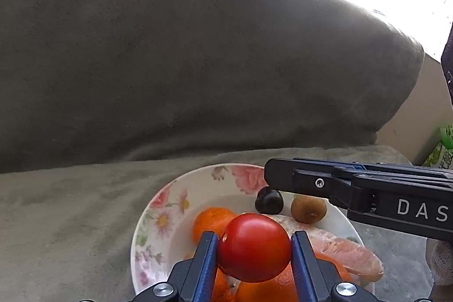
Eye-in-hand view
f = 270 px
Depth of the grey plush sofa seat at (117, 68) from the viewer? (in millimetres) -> Depth: 194 mm.
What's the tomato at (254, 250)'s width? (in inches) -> Close to 1.2 in.
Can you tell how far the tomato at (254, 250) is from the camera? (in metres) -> I'd say 0.105 m.
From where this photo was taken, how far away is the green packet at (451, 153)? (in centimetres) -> Maybe 60.1 cm.
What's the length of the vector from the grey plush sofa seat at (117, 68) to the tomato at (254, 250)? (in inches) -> It's about 7.3 in.
